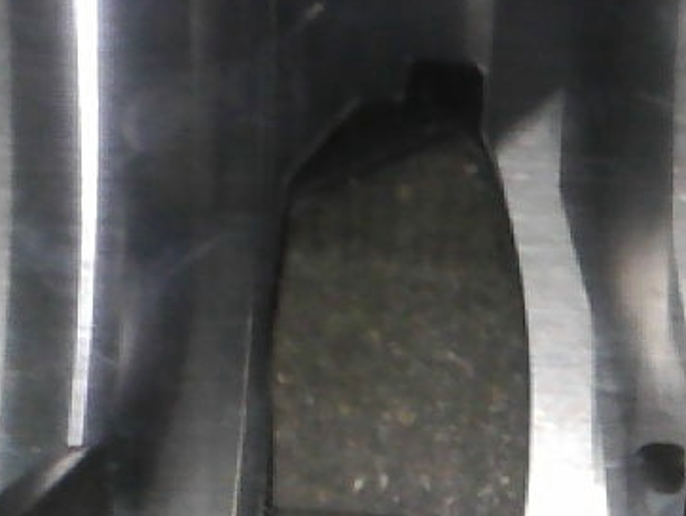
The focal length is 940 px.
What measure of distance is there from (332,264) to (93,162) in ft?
0.121

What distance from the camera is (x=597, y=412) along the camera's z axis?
0.443 feet

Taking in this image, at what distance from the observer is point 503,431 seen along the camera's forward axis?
0.120 metres

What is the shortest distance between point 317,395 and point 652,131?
0.189 feet

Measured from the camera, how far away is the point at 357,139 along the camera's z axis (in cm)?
12.2

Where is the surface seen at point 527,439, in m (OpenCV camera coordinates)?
(0.024, 0.023, 0.120)

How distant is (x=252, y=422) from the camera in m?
0.137

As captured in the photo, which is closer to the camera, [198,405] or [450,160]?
[450,160]

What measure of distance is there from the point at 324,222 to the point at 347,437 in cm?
2.8

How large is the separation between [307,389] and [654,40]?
65 millimetres

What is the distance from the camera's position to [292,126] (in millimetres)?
127

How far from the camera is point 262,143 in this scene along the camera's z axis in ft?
0.418

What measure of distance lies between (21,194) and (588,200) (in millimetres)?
77

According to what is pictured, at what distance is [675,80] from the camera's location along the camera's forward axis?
124 millimetres

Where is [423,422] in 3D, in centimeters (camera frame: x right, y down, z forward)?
(1.0, 2.1, 12.1)

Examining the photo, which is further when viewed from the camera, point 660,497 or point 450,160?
point 660,497

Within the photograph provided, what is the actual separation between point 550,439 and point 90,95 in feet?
0.265

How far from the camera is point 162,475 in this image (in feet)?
0.455

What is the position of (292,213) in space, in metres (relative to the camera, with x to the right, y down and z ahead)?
(-0.006, -0.006, 0.118)

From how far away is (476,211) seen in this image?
115 mm
